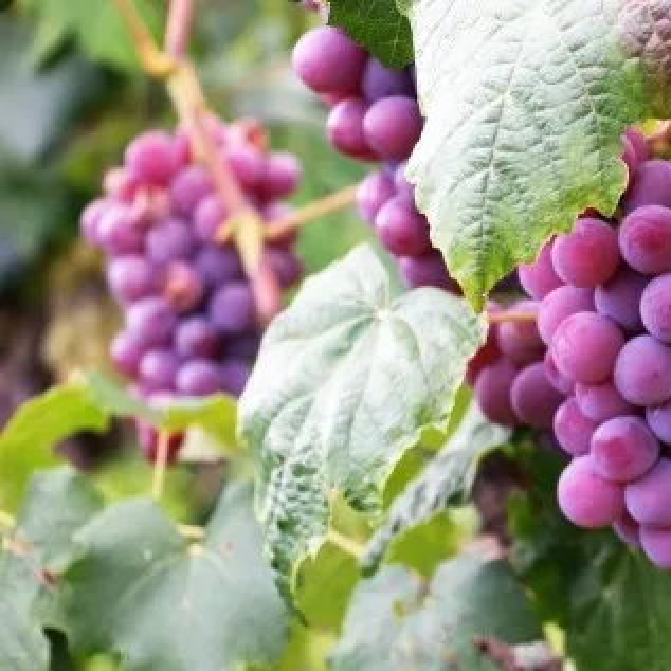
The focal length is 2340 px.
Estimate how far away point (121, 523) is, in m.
0.734
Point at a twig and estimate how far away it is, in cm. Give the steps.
Pixel: (312, 212)
Endpoints: (265, 233), (356, 191)
Apparent span = √((356 − 265)² + (233 − 191)²) = 100 px
True span ≈ 3.8 cm
Distance = focal length × true span ÷ apparent span = 2340 × 3.8 ÷ 100 = 88.9 cm
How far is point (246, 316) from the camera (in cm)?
94.4
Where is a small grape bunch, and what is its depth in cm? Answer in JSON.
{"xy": [663, 348], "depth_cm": 60.7}
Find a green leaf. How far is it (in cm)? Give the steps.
Pixel: (346, 394)
Endpoints: (278, 585), (401, 284)
Apparent span = √((401 − 278)² + (585 − 284)²) = 325 px
True span ≈ 8.9 cm
Distance = focal length × true span ÷ apparent span = 2340 × 8.9 ÷ 325 = 64.1 cm
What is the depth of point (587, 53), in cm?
54.3
